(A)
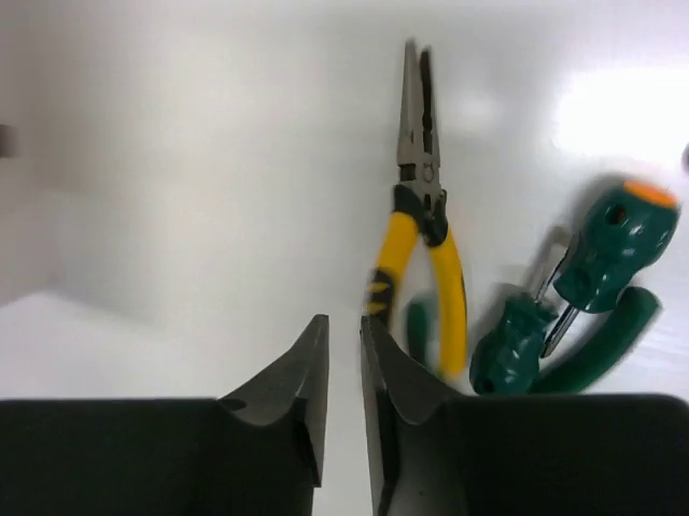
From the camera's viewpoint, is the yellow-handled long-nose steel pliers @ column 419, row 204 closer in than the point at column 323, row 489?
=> yes
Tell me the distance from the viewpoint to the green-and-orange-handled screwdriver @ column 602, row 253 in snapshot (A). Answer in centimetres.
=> 19.2 cm
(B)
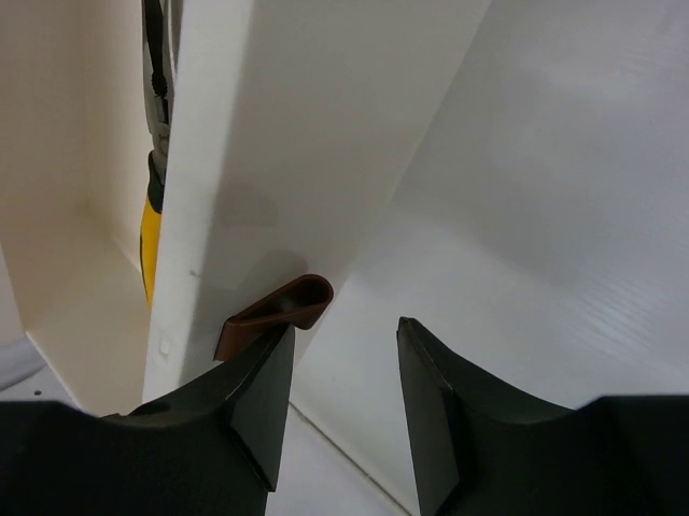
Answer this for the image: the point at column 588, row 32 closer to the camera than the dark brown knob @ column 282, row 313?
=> no
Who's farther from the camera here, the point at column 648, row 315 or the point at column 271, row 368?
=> the point at column 648, row 315
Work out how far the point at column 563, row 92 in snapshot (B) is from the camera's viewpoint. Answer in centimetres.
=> 22.2 cm
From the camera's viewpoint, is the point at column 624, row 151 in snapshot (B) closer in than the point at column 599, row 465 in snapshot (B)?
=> no
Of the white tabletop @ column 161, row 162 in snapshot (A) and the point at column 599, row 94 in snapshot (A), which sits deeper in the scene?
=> the white tabletop @ column 161, row 162 in snapshot (A)
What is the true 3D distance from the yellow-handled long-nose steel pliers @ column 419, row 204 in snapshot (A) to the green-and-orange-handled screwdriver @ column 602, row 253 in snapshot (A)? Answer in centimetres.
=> 8.6 cm
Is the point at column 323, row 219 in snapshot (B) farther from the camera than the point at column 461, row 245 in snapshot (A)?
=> no
